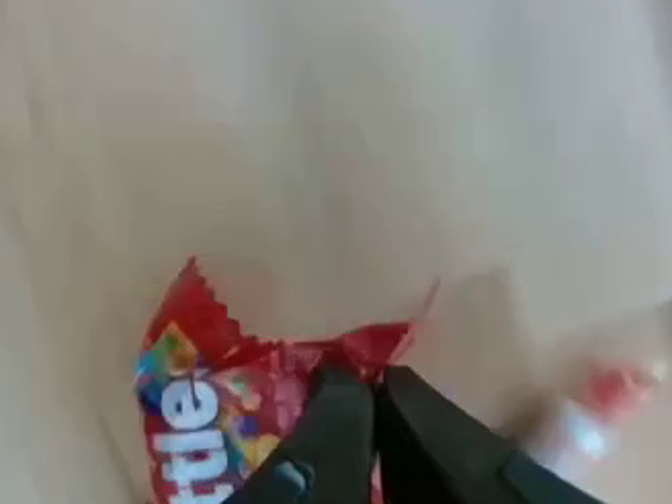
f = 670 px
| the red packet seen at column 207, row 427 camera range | 115 mm |
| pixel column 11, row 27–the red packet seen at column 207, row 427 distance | 82 mm |
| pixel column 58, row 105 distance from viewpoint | 126 mm |
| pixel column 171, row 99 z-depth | 127 mm |
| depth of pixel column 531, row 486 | 66 mm |
